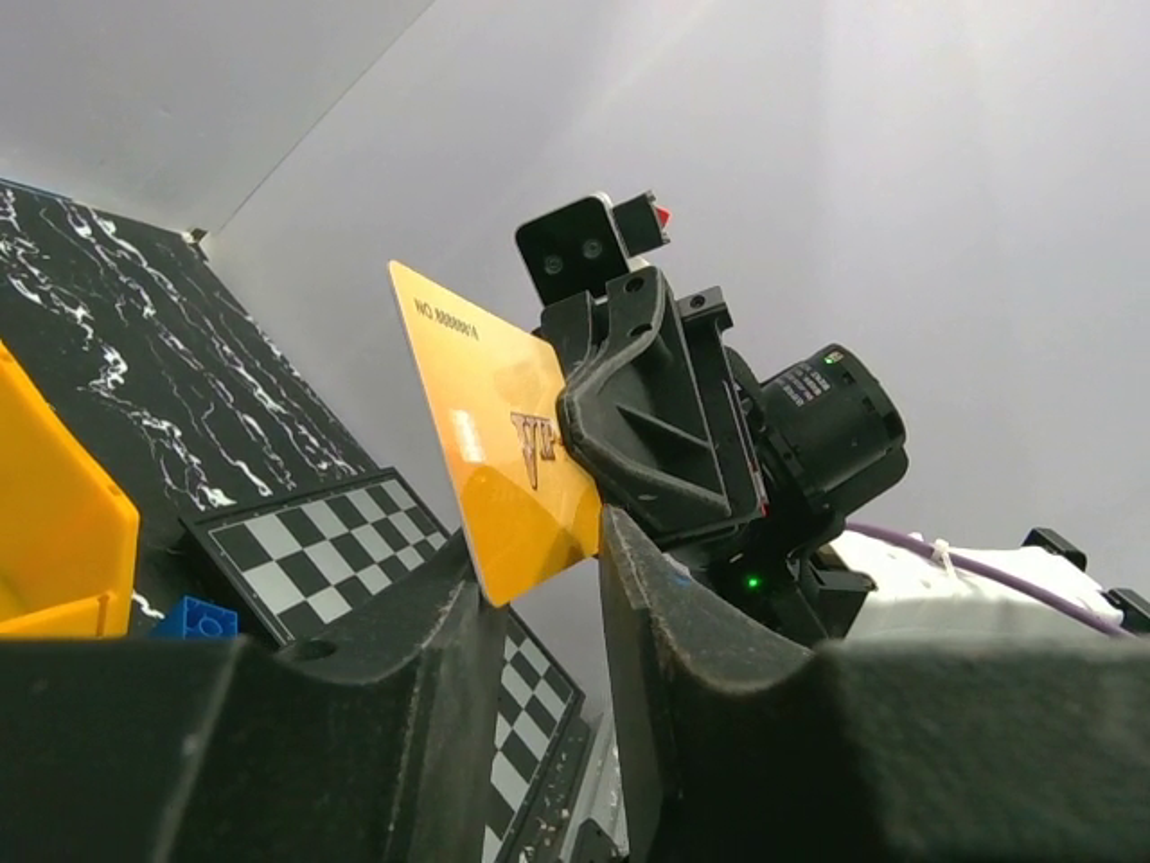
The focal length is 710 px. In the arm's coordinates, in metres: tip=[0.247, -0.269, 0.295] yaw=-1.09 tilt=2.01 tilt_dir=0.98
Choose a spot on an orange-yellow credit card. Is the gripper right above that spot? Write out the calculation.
Orange-yellow credit card: at (493, 378)
Spot straight below the gripper: (553, 523)
Offset right in the picture: about -0.031 m
Offset up in the picture: about -0.013 m, after correcting for the viewing angle (in raw pixels, the point is above the landing spot)
Picture right, in the arm's axes = (cos(yaw), sin(yaw)) = (cos(-1.09), sin(-1.09)) = (0.462, -0.887)
Picture up, in the arm's axes = (-sin(yaw), cos(yaw)) = (0.887, 0.462)
Move = offset right * picture right + offset up * picture up = -0.031 * (0.462, -0.887) + (-0.013) * (0.887, 0.462) = (-0.026, 0.021) m
Target = tip + move = (0.247, -0.269) + (-0.026, 0.021) = (0.221, -0.248) m
Distance to move = sqrt((-0.026)^2 + 0.021^2) = 0.033 m
Lined up (within 0.02 m)? 0.033 >= 0.02, so no
